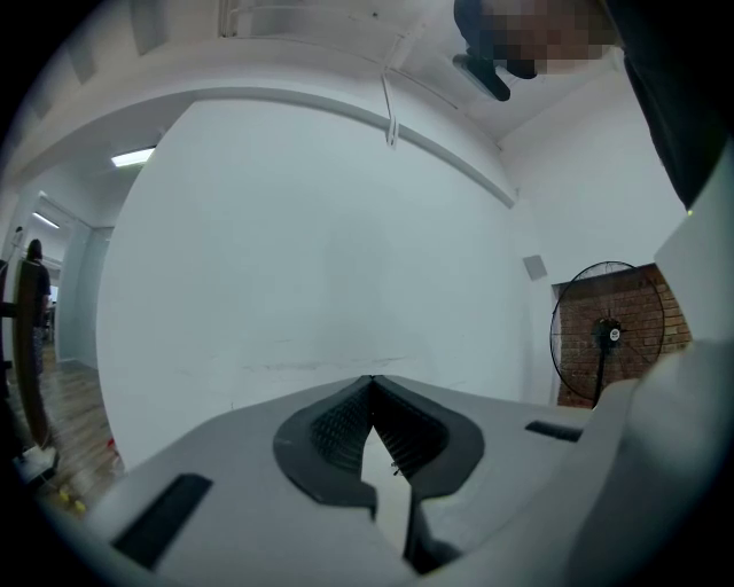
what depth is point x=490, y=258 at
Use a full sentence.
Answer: The distance from the camera to point x=490, y=258 is 86.1 cm.
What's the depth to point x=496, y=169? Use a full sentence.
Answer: The camera depth at point x=496, y=169 is 110.6 cm.
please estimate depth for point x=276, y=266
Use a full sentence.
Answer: Relative to the camera, point x=276, y=266 sits at a depth of 44.9 cm.
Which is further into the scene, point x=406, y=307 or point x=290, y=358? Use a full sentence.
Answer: From the camera's viewpoint, the farther of point x=406, y=307 and point x=290, y=358 is point x=406, y=307.
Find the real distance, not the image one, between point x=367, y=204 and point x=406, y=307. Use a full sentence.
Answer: Going straight from point x=367, y=204 to point x=406, y=307 covers 39.7 cm.
